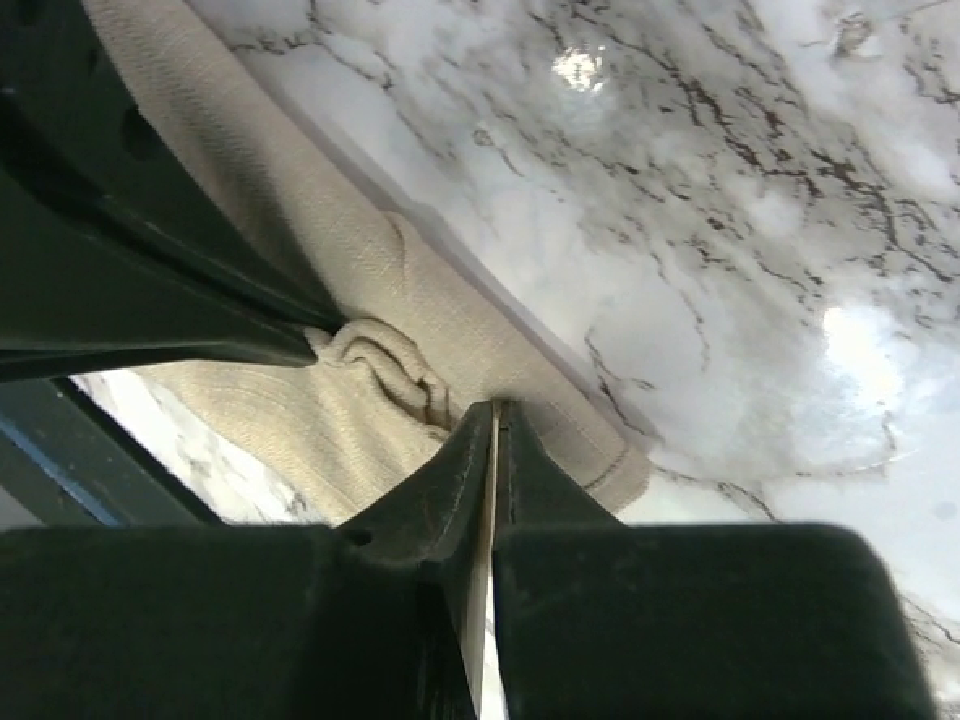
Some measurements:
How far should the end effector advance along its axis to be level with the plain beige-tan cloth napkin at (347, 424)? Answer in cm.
1.1
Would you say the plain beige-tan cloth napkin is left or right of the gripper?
left
